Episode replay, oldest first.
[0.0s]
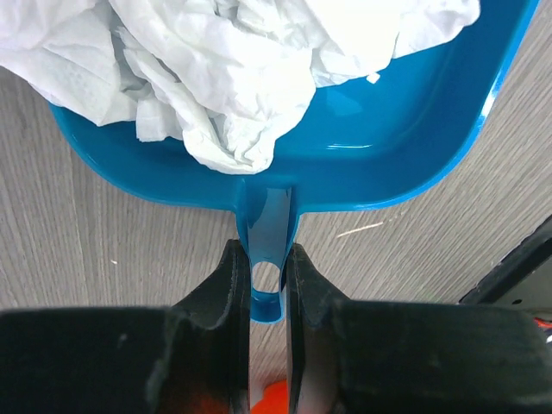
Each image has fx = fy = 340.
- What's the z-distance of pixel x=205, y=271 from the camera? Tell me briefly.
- 181 mm or so.
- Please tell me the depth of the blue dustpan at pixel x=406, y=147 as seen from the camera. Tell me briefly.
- Maybe 111 mm.
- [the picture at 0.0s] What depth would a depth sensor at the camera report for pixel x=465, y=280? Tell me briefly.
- 211 mm from the camera.
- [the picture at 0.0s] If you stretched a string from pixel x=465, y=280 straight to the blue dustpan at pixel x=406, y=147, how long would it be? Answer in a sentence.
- My estimate is 142 mm.
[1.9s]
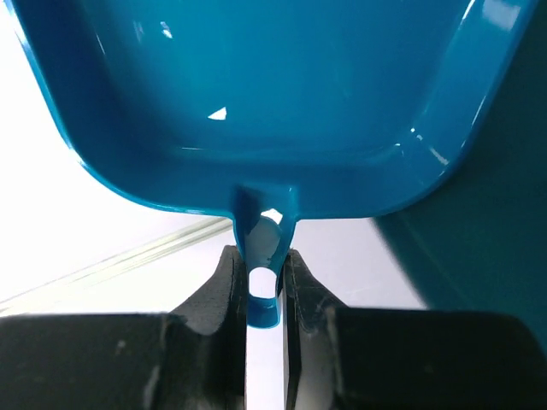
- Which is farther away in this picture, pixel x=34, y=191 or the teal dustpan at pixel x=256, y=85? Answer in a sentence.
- Pixel x=34, y=191 is farther.
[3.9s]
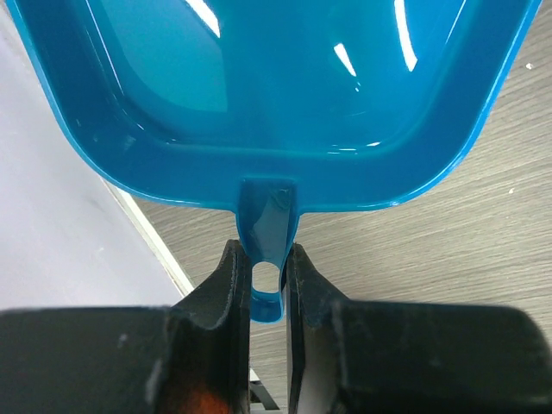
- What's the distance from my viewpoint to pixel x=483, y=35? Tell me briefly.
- Around 83 mm.
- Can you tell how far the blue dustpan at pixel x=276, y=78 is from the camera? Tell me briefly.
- Roughly 107 mm.
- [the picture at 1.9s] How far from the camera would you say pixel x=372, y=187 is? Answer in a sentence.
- It's about 106 mm away.
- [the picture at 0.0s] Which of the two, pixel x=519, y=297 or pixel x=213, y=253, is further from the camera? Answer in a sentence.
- I'd go with pixel x=519, y=297.
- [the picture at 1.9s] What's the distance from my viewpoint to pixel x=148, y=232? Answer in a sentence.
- The camera is 662 mm from pixel x=148, y=232.
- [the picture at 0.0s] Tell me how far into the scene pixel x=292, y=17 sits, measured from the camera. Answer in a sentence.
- The camera is 74 mm from pixel x=292, y=17.
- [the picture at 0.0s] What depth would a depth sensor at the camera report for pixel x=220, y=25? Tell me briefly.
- 72 mm.
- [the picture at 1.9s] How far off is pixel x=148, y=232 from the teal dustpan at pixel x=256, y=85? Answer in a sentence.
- They're about 611 mm apart.
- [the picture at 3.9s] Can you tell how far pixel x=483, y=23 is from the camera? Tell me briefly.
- Close to 83 mm.
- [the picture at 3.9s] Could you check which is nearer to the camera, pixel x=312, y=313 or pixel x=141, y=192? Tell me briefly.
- Pixel x=312, y=313, I think.
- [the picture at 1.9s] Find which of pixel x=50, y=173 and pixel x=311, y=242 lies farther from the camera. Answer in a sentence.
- Pixel x=311, y=242 is deeper.
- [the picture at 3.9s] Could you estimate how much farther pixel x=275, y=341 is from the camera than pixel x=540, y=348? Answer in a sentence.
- It's 299 mm farther away.
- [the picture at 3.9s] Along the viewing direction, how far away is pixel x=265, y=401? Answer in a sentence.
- It's 380 mm away.
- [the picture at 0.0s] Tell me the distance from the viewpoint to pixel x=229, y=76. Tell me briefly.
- About 77 mm from the camera.
